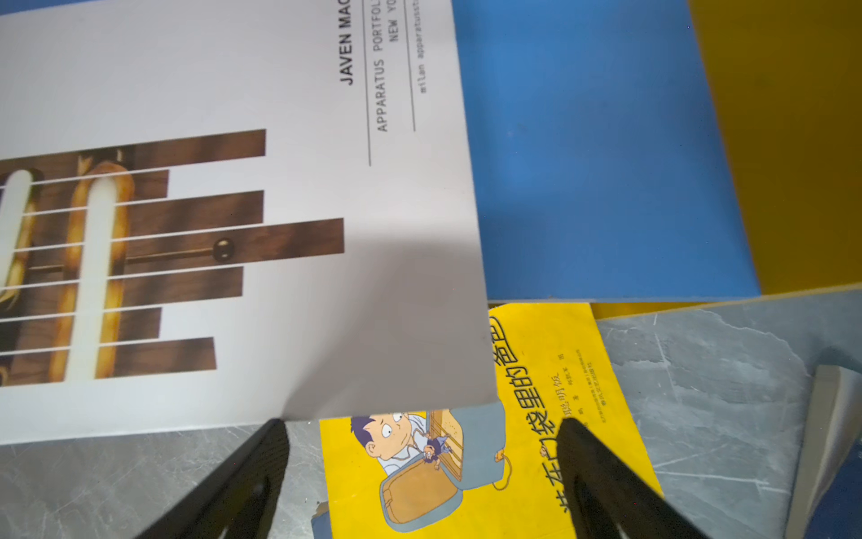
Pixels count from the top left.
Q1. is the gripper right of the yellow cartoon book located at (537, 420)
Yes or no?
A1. No

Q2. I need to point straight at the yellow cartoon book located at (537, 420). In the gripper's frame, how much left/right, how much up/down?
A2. Right by 8.2 cm, down by 9.8 cm

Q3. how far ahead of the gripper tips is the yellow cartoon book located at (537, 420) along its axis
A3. 7.7 cm

